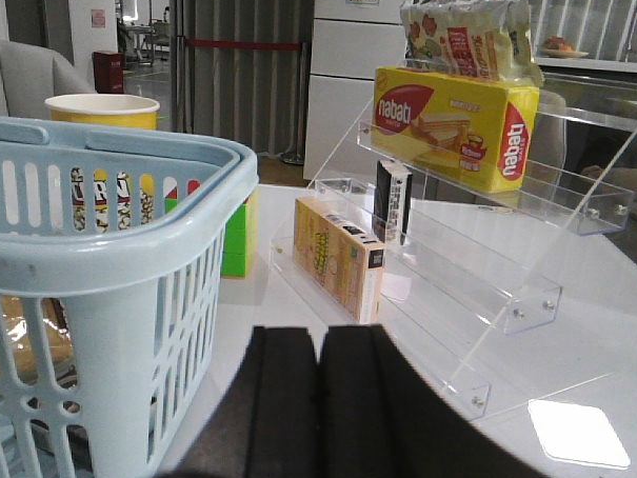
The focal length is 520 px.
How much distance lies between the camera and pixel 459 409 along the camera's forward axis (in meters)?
0.412

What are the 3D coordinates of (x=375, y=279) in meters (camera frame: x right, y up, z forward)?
(0.054, -0.038, 0.491)

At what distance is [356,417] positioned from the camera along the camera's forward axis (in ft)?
0.280

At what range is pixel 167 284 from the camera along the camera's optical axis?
0.871ft

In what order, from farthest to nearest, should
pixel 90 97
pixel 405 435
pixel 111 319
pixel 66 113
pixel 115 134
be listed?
1. pixel 90 97
2. pixel 66 113
3. pixel 115 134
4. pixel 111 319
5. pixel 405 435

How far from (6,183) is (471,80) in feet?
1.339

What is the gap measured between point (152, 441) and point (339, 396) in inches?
10.09

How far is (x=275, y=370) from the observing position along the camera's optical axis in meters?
0.096

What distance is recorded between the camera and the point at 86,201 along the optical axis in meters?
0.414

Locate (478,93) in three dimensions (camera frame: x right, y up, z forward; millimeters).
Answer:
(138, 126, 450)

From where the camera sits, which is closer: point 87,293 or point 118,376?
point 87,293

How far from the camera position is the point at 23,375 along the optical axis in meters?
0.263

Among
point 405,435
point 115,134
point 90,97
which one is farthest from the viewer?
point 90,97

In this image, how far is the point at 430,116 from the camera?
0.509 m

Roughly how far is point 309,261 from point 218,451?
507 mm

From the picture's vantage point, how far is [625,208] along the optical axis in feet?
1.277

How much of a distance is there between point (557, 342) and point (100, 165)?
44.9cm

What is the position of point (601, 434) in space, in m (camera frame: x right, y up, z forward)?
(0.214, -0.147, 0.403)

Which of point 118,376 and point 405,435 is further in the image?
point 118,376

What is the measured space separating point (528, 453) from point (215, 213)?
0.284 m

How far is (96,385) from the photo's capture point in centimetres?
25.0

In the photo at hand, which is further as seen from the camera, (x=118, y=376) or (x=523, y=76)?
(x=523, y=76)

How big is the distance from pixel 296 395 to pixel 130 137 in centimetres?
35.6
